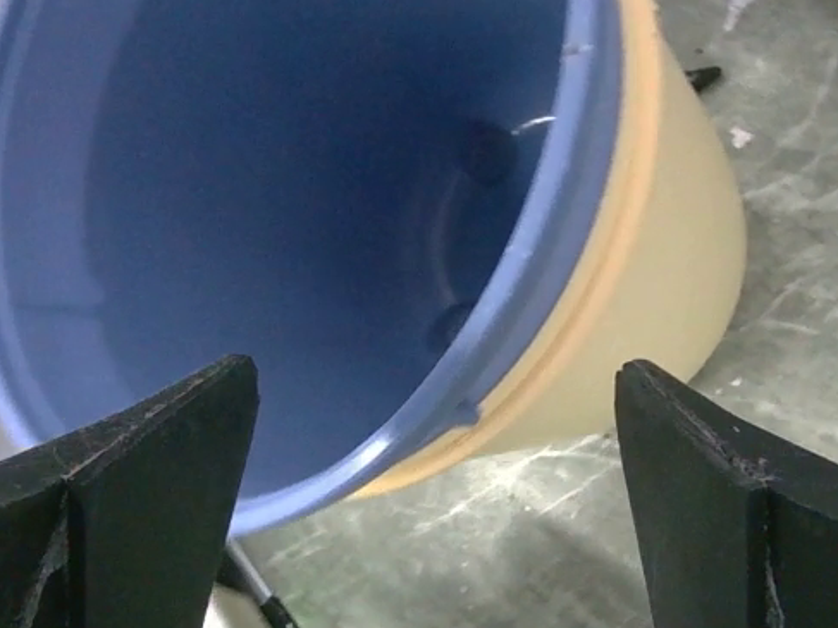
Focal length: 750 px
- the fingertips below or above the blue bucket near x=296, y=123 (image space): below
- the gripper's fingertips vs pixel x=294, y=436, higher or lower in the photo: higher
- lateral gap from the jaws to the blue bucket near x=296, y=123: left 3.0 in
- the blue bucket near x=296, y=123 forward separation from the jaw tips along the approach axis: 8.3 in
